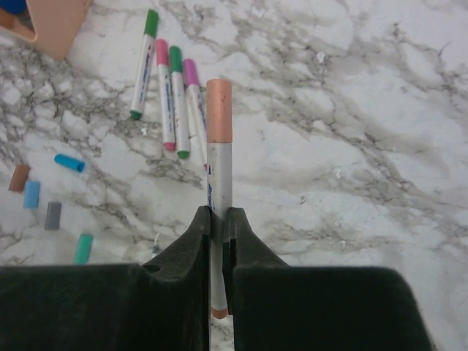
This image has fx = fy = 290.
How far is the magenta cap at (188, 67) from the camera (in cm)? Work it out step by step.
Physical span ≈ 2.8 cm
Opposite edges: (187, 59), (192, 84)
Apparent span = √((192 - 187)² + (84 - 59)²) = 25 px
Depth = focal length × physical span / apparent span = 290 × 2.8 / 25 = 32.5 cm
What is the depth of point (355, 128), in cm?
29.3
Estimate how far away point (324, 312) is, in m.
0.031
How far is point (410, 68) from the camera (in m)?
0.292
